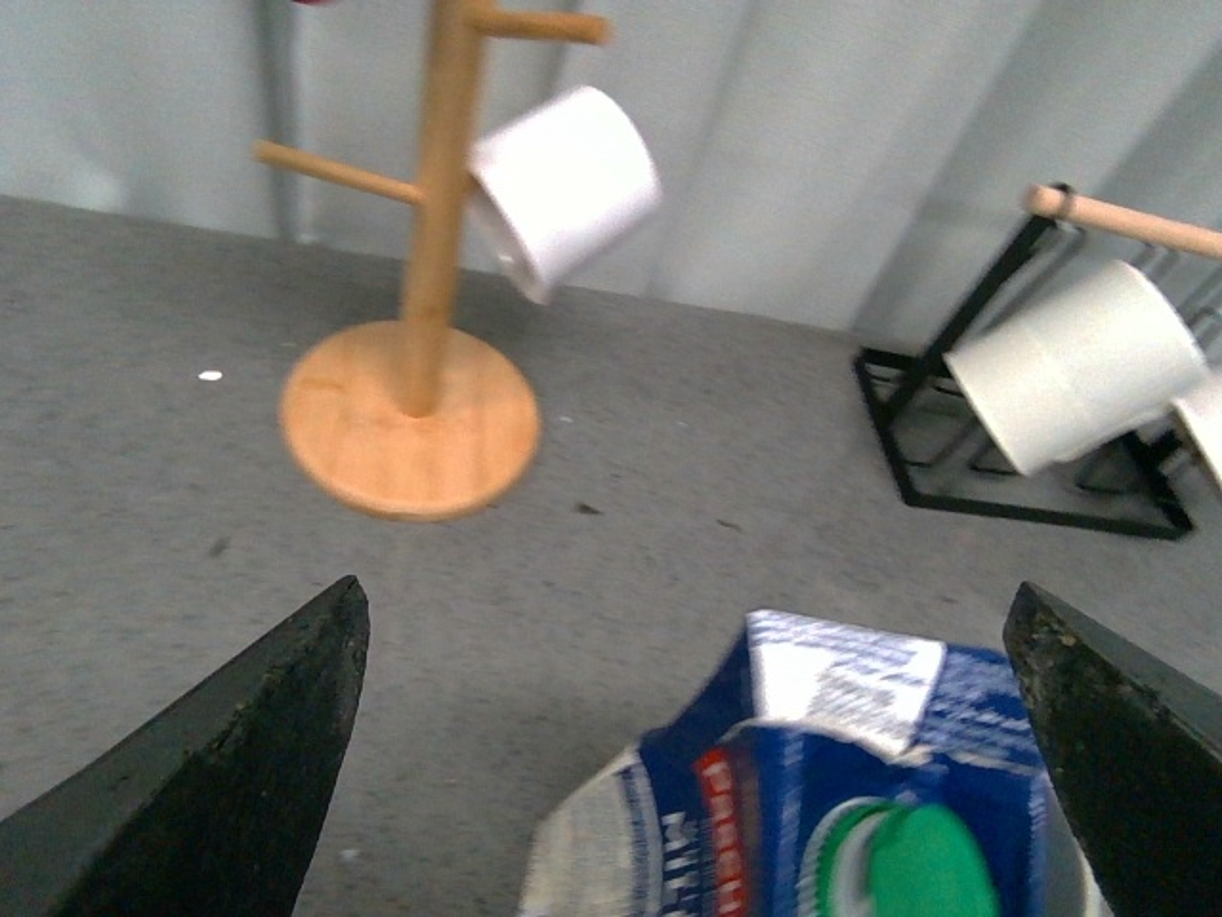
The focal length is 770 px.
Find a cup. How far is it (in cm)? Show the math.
Location: (566, 176)
Opposite edges: (487, 236), (643, 143)
Span in the image = √((643 - 487)² + (236 - 143)²) = 182 px
True span ≈ 7.7 cm
Depth = focal length × true span / span in the image = 770 × 7.7 / 182 = 32.6 cm
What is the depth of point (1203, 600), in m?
0.493
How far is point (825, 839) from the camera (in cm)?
12.3
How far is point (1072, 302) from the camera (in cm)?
39.1
